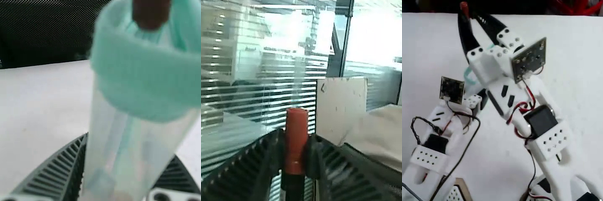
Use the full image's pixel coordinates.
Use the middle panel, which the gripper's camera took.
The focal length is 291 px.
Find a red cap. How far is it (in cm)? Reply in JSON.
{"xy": [295, 138], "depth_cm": 13.0}
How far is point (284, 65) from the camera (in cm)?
102.7
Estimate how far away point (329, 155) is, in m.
0.114
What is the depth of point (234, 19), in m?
0.822
